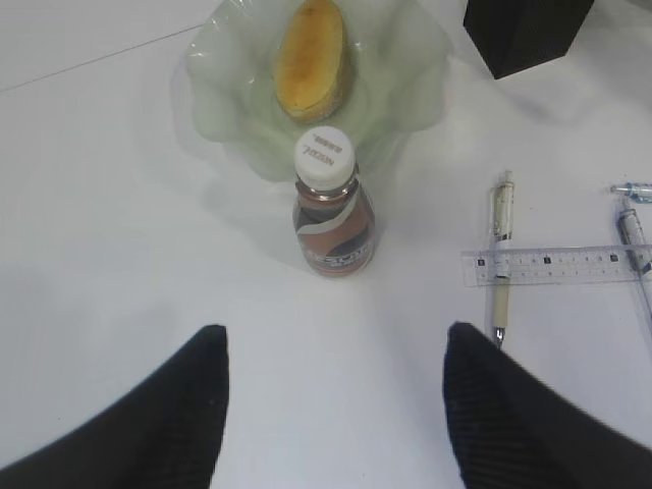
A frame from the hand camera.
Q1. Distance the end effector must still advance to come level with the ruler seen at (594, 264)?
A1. 10.1 inches

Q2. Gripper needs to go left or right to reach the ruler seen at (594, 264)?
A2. Right

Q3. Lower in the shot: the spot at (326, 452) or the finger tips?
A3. The spot at (326, 452)

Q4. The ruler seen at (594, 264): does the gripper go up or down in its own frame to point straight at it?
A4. Down

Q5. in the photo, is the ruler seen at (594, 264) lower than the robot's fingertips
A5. No

